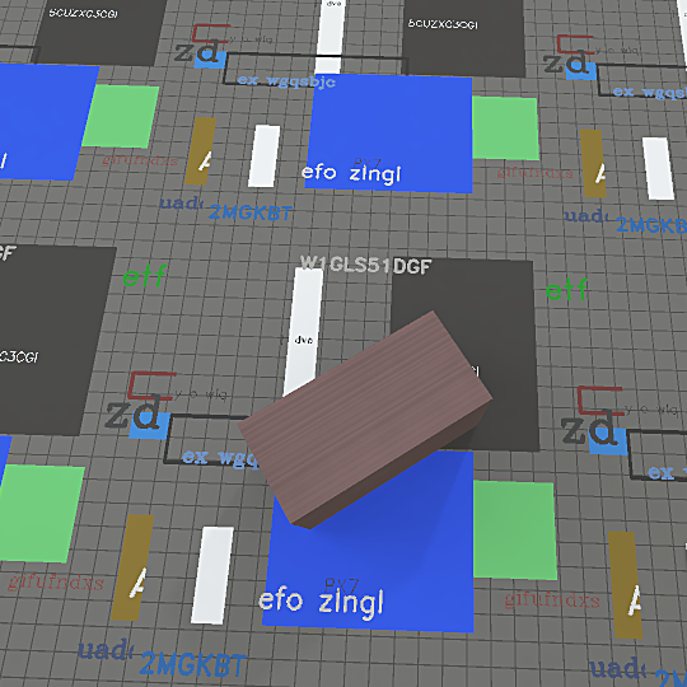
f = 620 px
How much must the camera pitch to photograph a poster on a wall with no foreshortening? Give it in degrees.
71°.

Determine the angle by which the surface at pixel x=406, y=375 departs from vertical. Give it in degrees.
90°.

